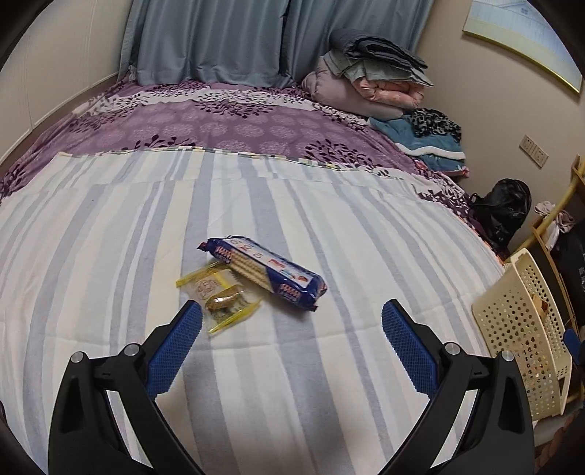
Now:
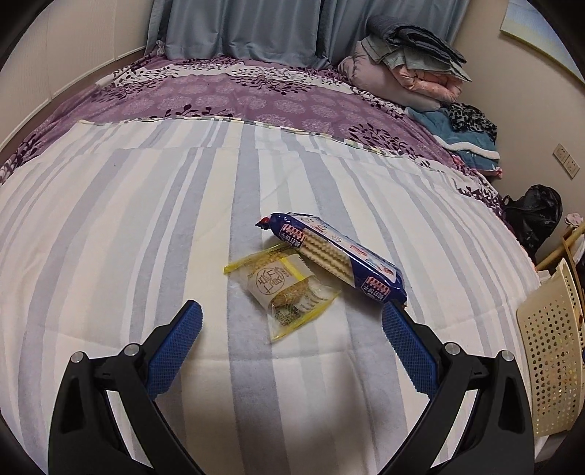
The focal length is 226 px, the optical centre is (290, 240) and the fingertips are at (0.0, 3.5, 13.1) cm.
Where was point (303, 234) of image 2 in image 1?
[231, 253]
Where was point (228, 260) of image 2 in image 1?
[179, 276]
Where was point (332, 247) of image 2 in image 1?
[252, 262]
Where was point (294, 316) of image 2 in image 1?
[227, 316]
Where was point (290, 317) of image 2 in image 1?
[224, 317]
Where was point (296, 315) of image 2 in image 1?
[228, 316]
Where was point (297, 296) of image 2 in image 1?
[228, 301]
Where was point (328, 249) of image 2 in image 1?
[250, 263]
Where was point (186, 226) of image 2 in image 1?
[150, 251]
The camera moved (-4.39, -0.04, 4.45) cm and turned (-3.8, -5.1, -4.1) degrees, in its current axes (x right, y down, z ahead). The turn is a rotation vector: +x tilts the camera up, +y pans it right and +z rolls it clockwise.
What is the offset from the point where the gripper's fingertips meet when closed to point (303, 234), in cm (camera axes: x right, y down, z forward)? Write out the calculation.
Same point in image 1: (231, 253)
Lens distortion: small
Corrected for the turn = (231, 253) rotated by (3.8, 5.1, 4.1) degrees = (252, 234)
Parallax in x = 252 - 303 = -51 px
Pixels from centre = 252 - 290 = -38 px
Depth = (focal length * move right - pixels from centre * move ahead) / parallax = (226 * (-4.39) - (-38) * 4.45) / (-51) = (-992.14 - (-169.1)) / (-51) = -823.04 / (-51) = 16.1 cm
Right of the camera = (x - centre x) * depth / focal length = (303 - 290) * 16.1 / 226 = 0.9 cm
Down from the camera = (y - centre y) * depth / focal length = (234 - 240) * 16.1 / 226 = -0.4 cm
From the fingertips = (right, down, depth) - fingertips = (0.9, -0.4, 16.1) - (0.0, 3.5, 13.1) = (0.9, -3.9, 3.0) cm
Between the fingers? no
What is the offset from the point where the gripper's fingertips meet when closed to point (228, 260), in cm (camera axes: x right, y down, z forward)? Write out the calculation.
Same point in image 1: (179, 276)
Lens distortion: too large to triangulate
Depth by eye ≈ 16.6 cm
Right of the camera ≈ -4.7 cm
Down from the camera ≈ 1.6 cm
From the fingertips = (right, down, depth) - fingertips = (-4.7, 1.6, 16.6) - (0.0, 3.5, 13.1) = (-4.7, -1.9, 3.5) cm
Between the fingers? no
